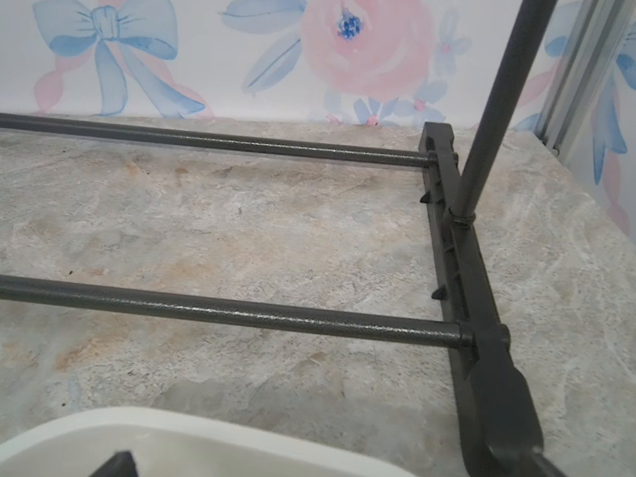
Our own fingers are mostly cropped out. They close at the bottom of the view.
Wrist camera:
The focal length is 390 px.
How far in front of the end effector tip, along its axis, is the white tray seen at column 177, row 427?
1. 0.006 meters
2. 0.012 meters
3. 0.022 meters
3
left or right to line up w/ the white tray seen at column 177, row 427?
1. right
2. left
2
